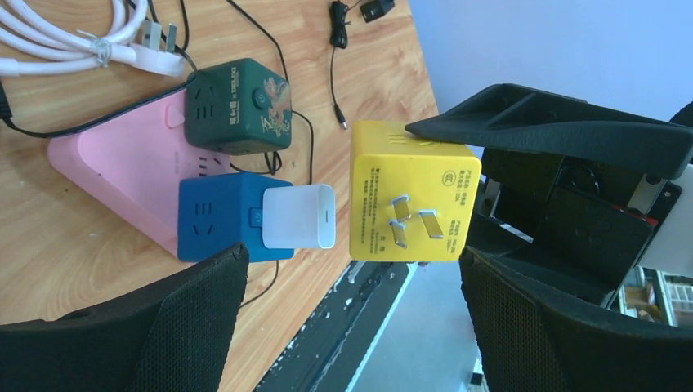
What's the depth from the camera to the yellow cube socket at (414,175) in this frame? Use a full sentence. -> Seen from the camera, the yellow cube socket at (414,175) lies at a depth of 160 mm.
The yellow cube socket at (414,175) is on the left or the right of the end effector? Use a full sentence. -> With respect to the fingers, the yellow cube socket at (414,175) is located on the right.
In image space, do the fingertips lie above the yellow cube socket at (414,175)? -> No.
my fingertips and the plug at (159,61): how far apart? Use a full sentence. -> The gap between the jaw tips and the plug at (159,61) is about 205 mm.
